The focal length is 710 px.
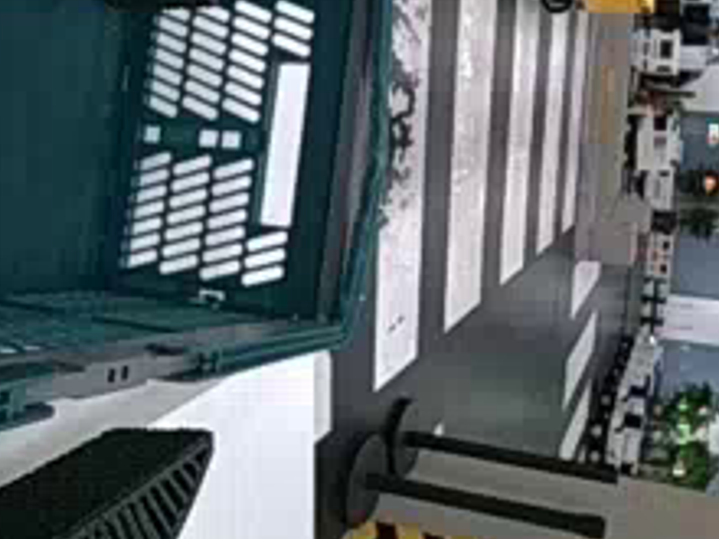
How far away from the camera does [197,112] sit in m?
0.41

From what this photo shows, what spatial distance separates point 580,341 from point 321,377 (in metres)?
5.73

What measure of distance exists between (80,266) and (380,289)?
223.1 cm

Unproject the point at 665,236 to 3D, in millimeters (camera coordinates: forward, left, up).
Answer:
(12786, -5823, 603)

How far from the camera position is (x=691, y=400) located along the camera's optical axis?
9838 mm

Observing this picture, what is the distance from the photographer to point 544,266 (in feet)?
17.32

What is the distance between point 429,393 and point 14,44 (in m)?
3.05

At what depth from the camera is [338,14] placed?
1.217ft

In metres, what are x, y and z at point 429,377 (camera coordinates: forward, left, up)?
(3.258, -0.330, -0.488)

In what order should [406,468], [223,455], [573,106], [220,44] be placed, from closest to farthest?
1. [220,44]
2. [223,455]
3. [406,468]
4. [573,106]

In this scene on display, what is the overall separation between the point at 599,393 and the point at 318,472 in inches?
315.89

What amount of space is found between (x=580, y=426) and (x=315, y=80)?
8399mm

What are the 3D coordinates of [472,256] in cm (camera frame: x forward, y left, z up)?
(359.7, -58.3, 6.7)

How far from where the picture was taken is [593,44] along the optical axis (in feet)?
19.69

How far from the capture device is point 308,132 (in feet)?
1.23

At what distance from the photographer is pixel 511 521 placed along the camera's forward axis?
237.2 centimetres

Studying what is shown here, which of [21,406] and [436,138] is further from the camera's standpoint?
[436,138]

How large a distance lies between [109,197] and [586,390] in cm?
872.8

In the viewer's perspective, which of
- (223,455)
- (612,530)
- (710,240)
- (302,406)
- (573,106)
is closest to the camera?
(223,455)

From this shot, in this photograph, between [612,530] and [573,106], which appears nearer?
[612,530]

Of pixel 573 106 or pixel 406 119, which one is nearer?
pixel 406 119

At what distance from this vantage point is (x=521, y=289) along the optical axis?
463.3 centimetres

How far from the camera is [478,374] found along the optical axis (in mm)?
3962
